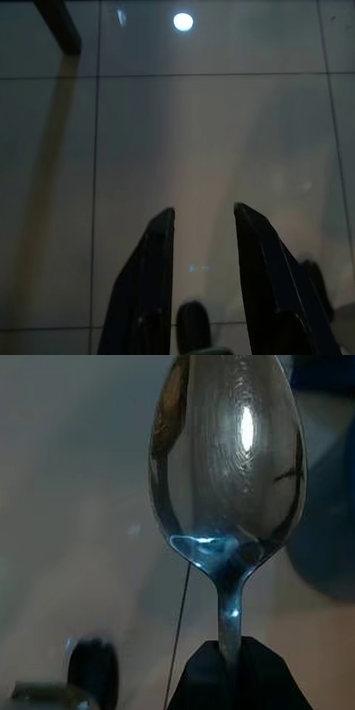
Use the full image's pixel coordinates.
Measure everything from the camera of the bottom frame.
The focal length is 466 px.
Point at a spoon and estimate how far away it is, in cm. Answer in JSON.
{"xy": [229, 442], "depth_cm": 11.1}
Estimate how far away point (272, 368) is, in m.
0.111
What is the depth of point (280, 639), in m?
0.683
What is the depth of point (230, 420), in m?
0.111
